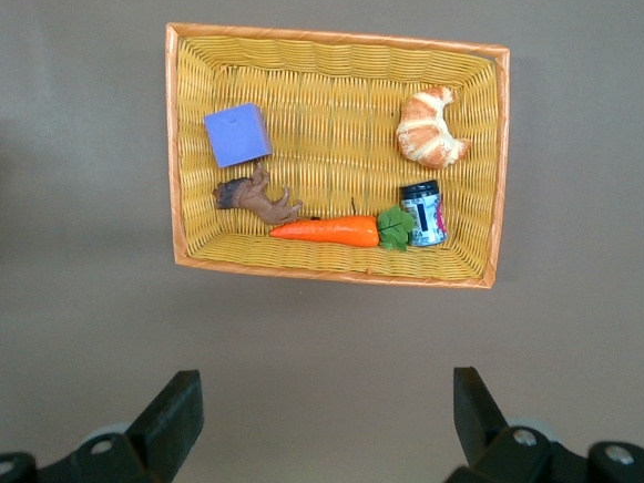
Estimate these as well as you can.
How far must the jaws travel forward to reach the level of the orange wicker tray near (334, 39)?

Approx. 34.5 cm.

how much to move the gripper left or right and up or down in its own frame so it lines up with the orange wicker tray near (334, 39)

1.2 cm left, 22.4 cm up.

